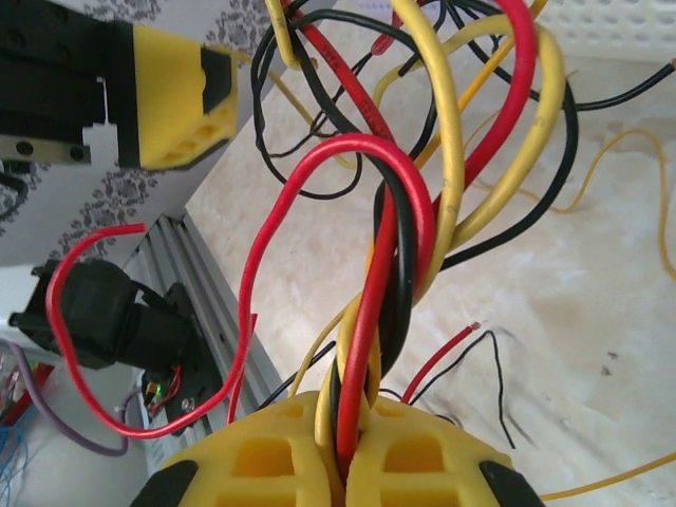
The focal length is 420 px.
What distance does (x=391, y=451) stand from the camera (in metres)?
0.071

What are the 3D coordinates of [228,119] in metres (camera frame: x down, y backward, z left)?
(-0.052, -0.157, 0.041)

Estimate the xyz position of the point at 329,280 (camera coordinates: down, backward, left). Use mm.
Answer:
(19, -355, 8)

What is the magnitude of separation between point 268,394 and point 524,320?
0.211 meters

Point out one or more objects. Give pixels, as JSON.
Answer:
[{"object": "cables", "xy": [396, 264]}]

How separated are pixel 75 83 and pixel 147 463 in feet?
1.246

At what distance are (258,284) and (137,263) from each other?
0.347 metres

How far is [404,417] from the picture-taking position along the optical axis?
78mm

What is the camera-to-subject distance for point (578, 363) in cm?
20.7

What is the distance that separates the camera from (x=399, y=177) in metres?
0.064

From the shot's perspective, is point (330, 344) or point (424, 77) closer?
point (330, 344)

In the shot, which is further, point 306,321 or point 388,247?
point 306,321

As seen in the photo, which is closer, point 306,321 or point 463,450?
point 463,450

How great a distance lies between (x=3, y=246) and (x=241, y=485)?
731 millimetres

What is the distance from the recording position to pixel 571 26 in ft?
0.861

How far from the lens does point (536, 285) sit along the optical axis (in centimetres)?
23.9

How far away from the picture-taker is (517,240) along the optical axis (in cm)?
25.9

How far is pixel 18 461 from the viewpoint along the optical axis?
639 millimetres
